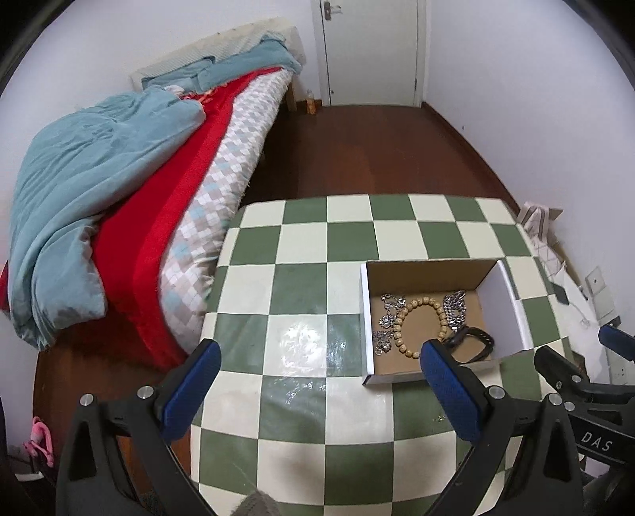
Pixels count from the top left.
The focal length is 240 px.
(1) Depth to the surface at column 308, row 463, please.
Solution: about 0.192 meters
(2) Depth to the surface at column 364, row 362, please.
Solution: about 0.214 meters
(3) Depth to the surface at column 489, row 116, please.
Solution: about 0.884 meters
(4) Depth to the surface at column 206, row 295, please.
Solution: about 0.339 meters
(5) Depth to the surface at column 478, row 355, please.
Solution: about 0.228 meters
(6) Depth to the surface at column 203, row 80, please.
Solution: about 1.142 meters
